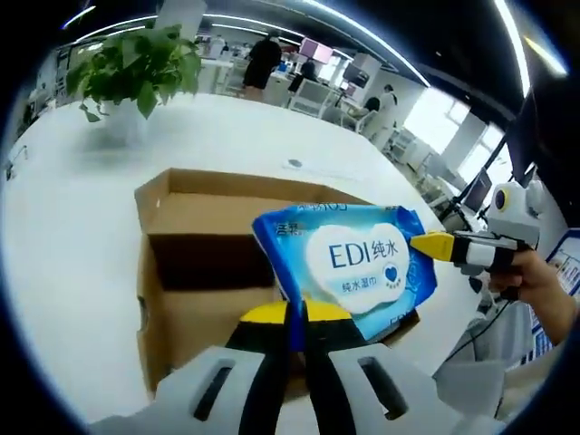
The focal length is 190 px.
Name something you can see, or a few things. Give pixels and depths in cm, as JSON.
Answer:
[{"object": "open shoe box", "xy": [190, 272], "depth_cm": 19.4}]

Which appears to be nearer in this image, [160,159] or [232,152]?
[160,159]

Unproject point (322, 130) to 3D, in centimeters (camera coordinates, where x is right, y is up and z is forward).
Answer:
(11.7, 40.2, 83.8)

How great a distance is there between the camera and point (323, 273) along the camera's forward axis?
123 mm

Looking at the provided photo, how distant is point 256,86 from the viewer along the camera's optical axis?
7.154 feet

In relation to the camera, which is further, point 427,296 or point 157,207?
point 157,207

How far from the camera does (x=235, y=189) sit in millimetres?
311

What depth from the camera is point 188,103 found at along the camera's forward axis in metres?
0.57

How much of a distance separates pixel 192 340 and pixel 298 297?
155 millimetres

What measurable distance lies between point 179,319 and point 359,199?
0.32 m

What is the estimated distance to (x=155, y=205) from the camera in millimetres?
181

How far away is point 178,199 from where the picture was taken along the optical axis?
236 millimetres

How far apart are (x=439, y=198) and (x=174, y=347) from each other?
2612 millimetres

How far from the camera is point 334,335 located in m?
0.07

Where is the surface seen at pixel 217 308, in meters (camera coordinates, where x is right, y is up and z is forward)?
(-0.095, -0.110, 0.196)

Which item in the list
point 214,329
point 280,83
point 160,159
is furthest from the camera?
point 280,83

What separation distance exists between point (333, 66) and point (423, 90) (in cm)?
276.9

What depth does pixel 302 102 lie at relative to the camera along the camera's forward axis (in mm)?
2294
